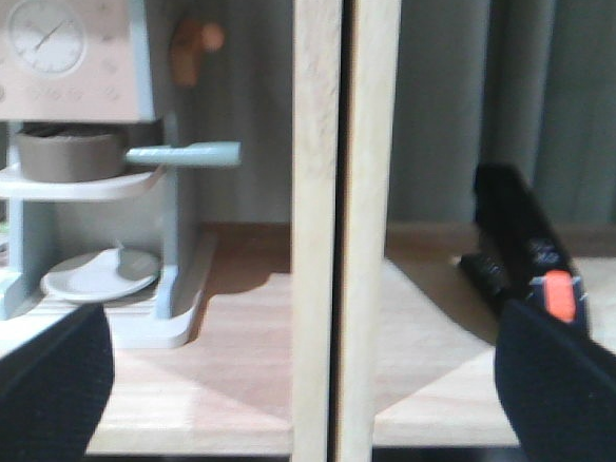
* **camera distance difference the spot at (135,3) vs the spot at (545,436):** 7.7 in
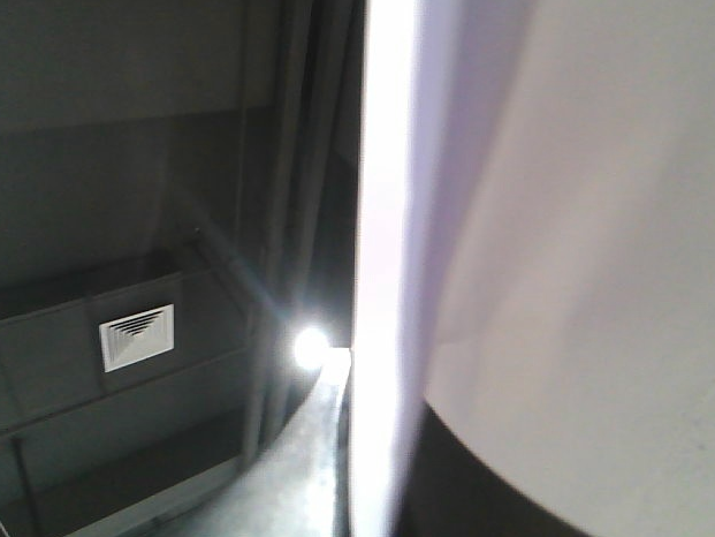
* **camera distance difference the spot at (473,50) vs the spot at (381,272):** 7.9 in
